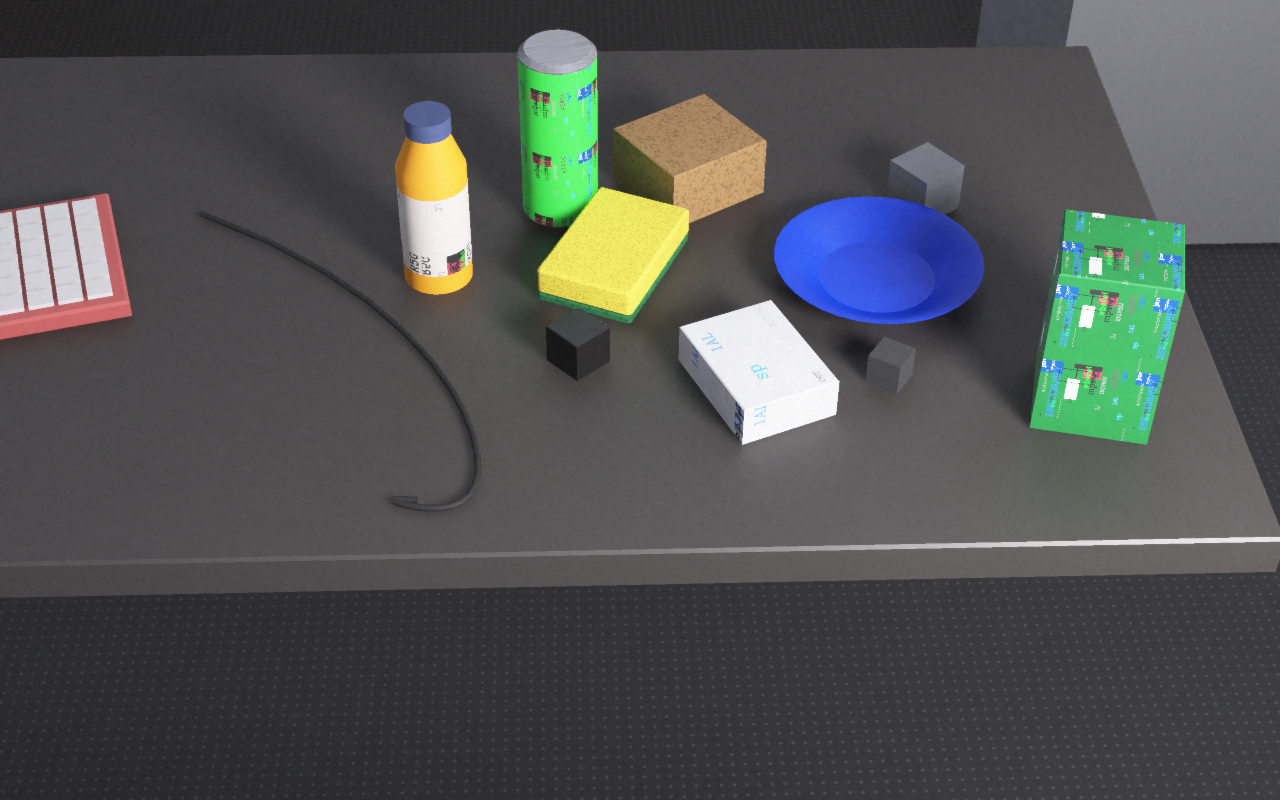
line length the cube @ column 578, row 343 to the can @ column 558, row 126	17 centimeters.
line length pixel column 99, row 290 to pixel column 781, row 497	48 centimeters.
line length the box @ column 690, row 157 to pixel column 1193, row 248	123 centimeters.
line length pixel column 1090, row 180 to pixel column 905, row 92	17 centimeters.
line length pixel column 223, row 422 to pixel column 1149, row 296	57 centimeters.
camera depth of the box @ column 690, row 157	136 centimeters.
depth reading for the can @ column 558, row 126	131 centimeters.
pixel column 1090, row 180 camera depth	142 centimeters.
